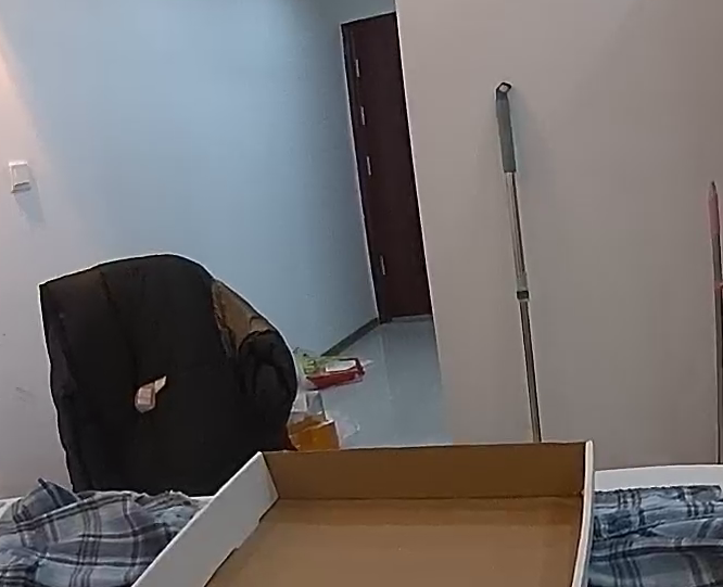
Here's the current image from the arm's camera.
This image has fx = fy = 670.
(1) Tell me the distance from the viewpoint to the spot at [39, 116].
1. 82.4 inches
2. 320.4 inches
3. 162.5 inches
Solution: 1. 82.4 inches
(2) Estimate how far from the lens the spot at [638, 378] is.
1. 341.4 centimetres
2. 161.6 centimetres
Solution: 2. 161.6 centimetres
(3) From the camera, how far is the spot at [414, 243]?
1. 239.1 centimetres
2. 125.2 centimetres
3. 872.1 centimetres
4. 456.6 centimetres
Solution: 4. 456.6 centimetres
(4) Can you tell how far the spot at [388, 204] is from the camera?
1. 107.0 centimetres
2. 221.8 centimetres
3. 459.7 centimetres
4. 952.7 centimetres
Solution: 3. 459.7 centimetres
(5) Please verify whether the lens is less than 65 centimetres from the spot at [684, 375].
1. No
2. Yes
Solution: 1. No
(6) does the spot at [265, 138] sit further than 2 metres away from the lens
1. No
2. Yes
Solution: 2. Yes
